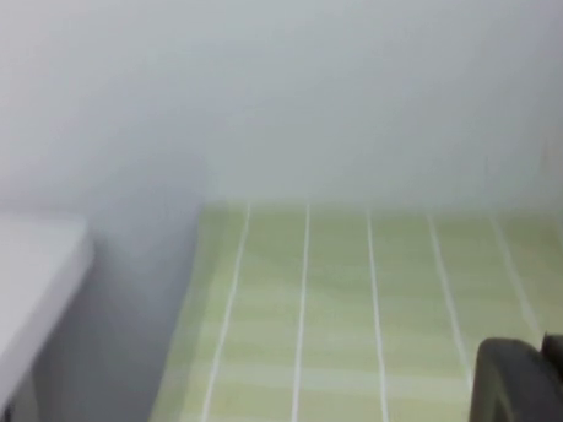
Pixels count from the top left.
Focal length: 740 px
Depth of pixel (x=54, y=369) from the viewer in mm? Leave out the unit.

731

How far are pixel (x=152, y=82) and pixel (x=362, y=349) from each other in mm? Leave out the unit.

279

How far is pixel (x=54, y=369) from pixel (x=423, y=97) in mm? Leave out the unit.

438

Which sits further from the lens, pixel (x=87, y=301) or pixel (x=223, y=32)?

pixel (x=87, y=301)

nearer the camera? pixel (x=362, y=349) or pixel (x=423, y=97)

pixel (x=362, y=349)

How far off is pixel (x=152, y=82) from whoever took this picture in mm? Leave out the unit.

593

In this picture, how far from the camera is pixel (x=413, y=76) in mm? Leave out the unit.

587

